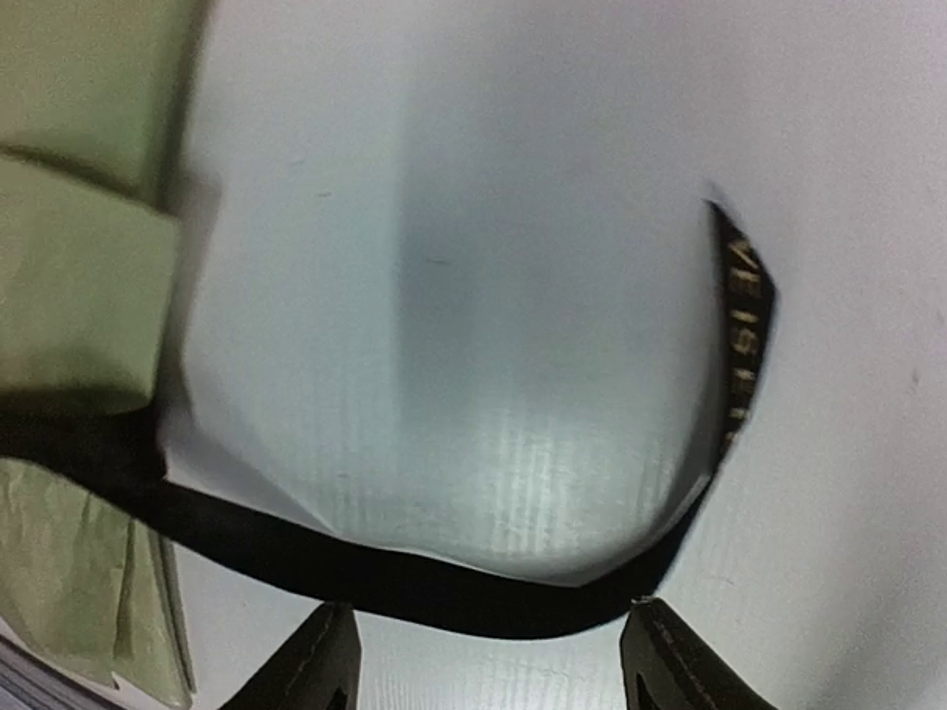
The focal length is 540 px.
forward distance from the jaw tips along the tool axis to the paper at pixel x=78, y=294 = 0.073 m
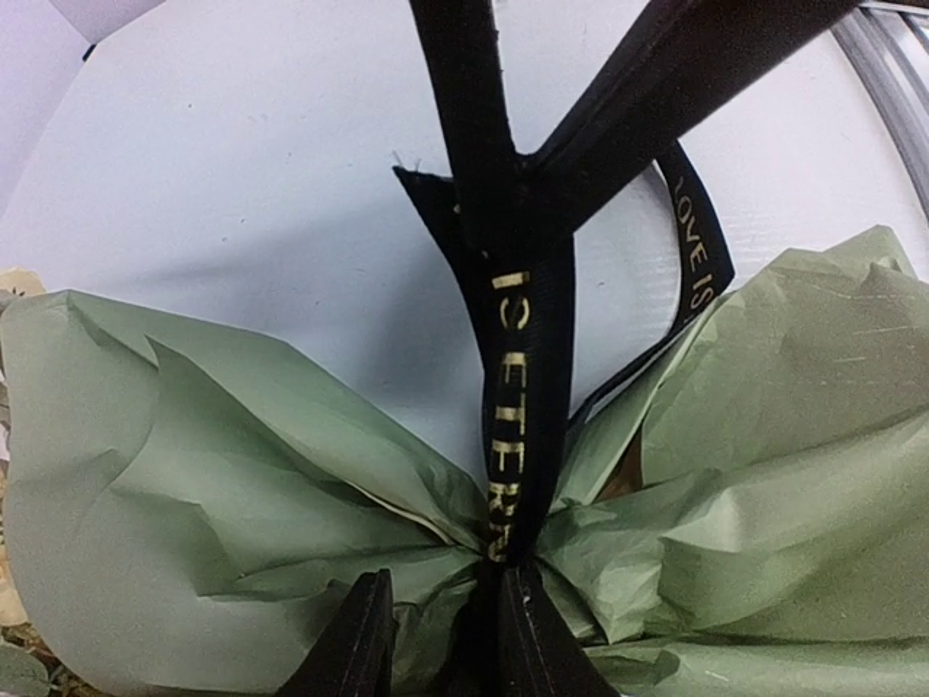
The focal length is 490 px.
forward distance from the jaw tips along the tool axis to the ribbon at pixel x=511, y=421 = 0.014 m
